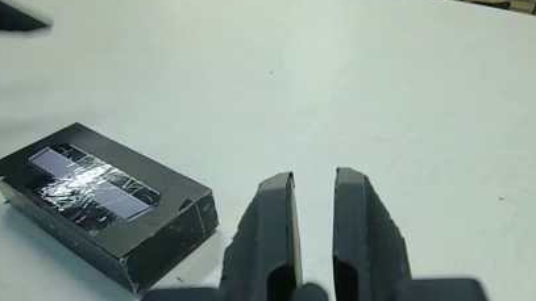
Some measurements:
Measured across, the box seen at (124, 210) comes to 6.2 cm.
